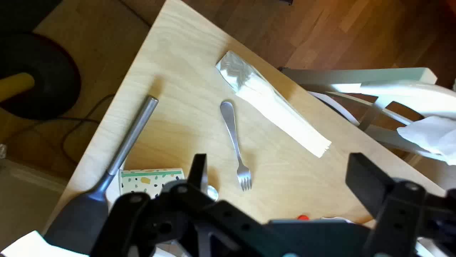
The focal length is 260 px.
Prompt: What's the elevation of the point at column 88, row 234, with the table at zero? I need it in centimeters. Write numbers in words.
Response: four centimetres

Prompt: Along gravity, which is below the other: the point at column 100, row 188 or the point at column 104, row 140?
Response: the point at column 104, row 140

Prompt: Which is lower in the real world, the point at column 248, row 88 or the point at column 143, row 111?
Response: the point at column 143, row 111

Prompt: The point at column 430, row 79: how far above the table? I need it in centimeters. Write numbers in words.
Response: thirteen centimetres

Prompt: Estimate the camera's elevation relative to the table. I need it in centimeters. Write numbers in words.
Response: forty-six centimetres

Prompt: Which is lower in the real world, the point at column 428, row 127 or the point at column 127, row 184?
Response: the point at column 127, row 184

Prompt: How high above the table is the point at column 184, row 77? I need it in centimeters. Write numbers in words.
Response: zero centimetres

